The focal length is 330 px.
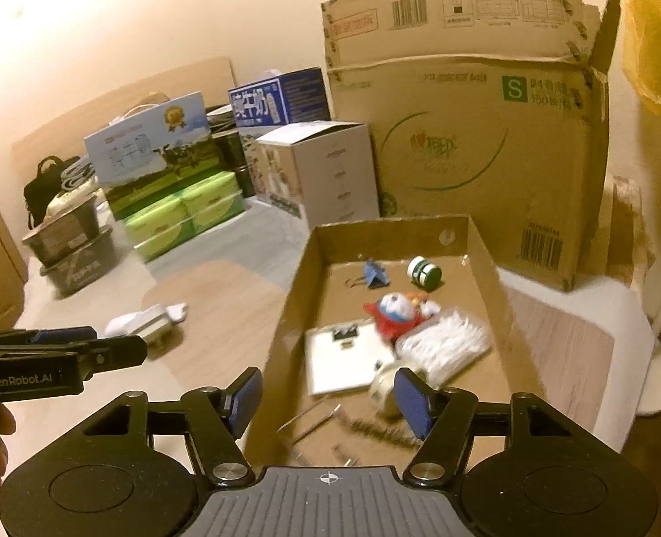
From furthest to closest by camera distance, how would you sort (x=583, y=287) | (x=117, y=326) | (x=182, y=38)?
(x=182, y=38) > (x=117, y=326) > (x=583, y=287)

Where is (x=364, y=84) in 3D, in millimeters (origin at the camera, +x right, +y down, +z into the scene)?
(50, -270, 441)

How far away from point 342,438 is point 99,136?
27.00 inches

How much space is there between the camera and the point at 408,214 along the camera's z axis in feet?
1.672

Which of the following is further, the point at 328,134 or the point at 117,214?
the point at 117,214

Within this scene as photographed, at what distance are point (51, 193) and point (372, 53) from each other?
1.549m

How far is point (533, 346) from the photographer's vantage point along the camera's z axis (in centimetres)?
29.8

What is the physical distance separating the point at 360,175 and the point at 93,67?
1731 mm

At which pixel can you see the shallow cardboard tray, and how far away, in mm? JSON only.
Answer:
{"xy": [293, 306], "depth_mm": 342}

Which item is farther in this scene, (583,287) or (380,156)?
(380,156)

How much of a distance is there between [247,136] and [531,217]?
1.870 feet

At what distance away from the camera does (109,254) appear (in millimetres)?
650

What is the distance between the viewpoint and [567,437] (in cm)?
5.7

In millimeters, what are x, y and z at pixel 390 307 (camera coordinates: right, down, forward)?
(58, 37, 317)

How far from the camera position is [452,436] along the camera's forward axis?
0.067 metres

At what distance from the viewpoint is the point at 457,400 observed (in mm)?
85

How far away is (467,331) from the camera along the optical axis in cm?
30.3

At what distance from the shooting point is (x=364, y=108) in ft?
1.531

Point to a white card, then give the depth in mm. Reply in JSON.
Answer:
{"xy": [343, 358], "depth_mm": 334}
